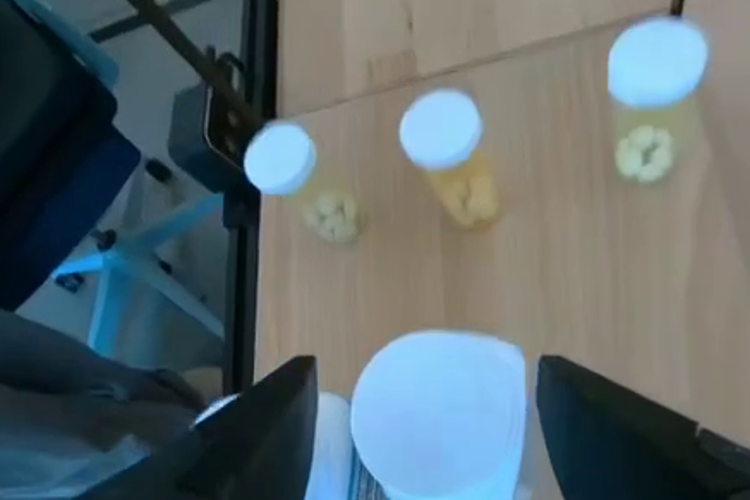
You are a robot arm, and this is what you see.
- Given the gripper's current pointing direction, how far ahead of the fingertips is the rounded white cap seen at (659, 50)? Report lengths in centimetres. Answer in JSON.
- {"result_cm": 7.7}
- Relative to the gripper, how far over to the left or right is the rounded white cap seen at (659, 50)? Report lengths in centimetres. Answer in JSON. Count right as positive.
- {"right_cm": 6.9}
